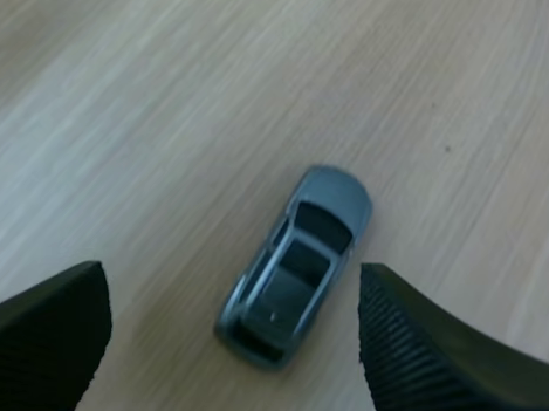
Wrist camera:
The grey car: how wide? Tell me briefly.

Around 0.024 m across.

